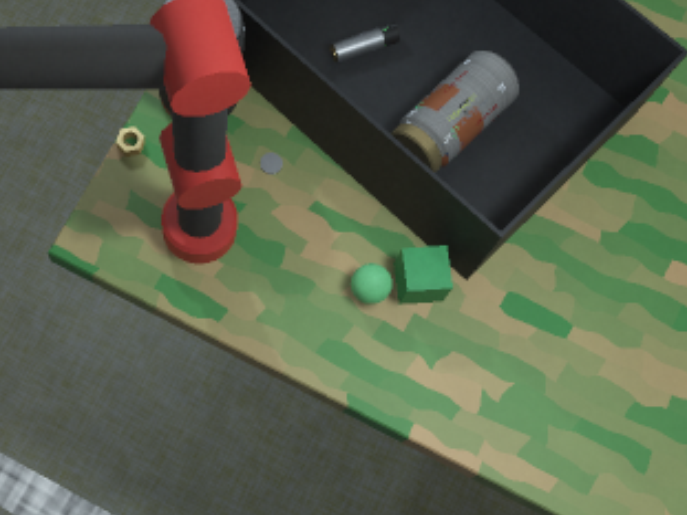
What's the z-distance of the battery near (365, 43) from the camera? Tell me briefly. Its depth is about 1.103 meters.
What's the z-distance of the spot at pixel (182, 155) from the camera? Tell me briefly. Its depth is about 0.831 meters.
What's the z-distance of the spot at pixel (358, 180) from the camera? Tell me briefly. Its depth is about 1.068 meters.
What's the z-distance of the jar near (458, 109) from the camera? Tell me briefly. Its depth is about 1.040 meters.
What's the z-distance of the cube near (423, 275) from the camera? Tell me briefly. Its depth is about 1.003 meters.
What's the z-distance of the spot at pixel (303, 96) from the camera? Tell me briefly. Its depth is about 1.023 meters.
